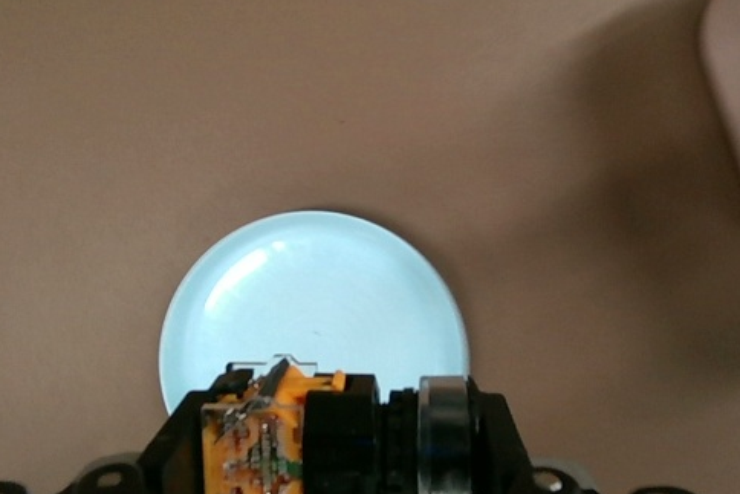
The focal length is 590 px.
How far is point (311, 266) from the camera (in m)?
0.37
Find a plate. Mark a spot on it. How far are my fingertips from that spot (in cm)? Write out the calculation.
Where the fingertips would meet: at (343, 437), depth ≈ 16.4 cm
Plate: at (323, 289), depth ≈ 36.8 cm
Ahead = object depth − fingertip depth = 36.8 − 16.4 = 20.4 cm
Right of the fingertips ≈ -2.5 cm
Down from the fingertips ≈ -1.5 cm
Distance = √(ahead² + right² + down²) = √(20.4² + (-2.5)² + (-1.5)²) = 20.6 cm
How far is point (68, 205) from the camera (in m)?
0.37
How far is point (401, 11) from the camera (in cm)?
37.4
